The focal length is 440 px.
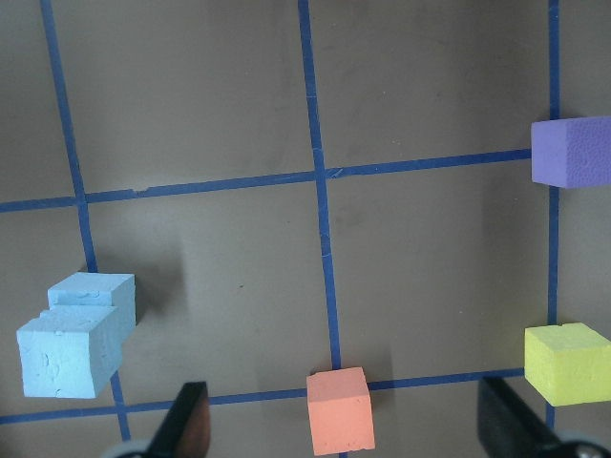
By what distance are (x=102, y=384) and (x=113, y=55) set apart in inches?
11.98

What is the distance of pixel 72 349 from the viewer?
36.2 cm

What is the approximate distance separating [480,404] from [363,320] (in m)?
0.337

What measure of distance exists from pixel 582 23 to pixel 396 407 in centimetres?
43.6

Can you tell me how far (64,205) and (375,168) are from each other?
319 millimetres

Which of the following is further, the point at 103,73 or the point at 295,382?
the point at 295,382

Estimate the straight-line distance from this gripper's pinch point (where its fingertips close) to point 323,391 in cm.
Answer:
30.6

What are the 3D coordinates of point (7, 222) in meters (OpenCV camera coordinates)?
(-0.310, -0.006, 0.457)

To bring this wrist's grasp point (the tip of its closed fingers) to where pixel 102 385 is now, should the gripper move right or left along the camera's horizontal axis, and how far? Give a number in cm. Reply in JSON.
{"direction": "left", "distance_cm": 18.9}

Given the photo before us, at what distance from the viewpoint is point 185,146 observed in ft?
1.451

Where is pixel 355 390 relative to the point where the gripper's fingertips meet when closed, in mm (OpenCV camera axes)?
(36, 103, 280)

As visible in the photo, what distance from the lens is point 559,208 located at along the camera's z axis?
45.5 cm

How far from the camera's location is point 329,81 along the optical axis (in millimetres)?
431

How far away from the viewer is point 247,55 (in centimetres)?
42.6

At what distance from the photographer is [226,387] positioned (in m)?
0.492

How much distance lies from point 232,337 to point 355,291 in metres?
0.142

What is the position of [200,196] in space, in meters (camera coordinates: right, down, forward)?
(-0.108, -0.034, 0.452)

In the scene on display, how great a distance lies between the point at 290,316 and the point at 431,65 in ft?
0.954

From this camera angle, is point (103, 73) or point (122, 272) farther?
point (122, 272)

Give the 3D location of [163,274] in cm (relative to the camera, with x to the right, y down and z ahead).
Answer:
(-15.1, 4.8, 46.7)

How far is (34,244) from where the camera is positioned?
0.461 metres

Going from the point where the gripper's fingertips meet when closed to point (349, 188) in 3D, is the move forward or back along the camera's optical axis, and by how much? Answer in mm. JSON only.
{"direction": "forward", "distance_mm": 290}

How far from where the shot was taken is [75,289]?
0.411 meters

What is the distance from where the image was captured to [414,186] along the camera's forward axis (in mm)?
450

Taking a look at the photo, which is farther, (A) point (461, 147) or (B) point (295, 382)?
(B) point (295, 382)
